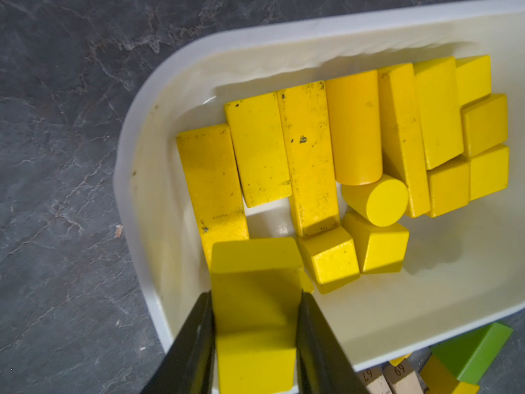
The planar move that aligns the end effector with the held block at (255, 260) is 0.000 metres right and 0.026 metres up.
The held block at (255, 260) appears at a camera distance of 0.082 metres.
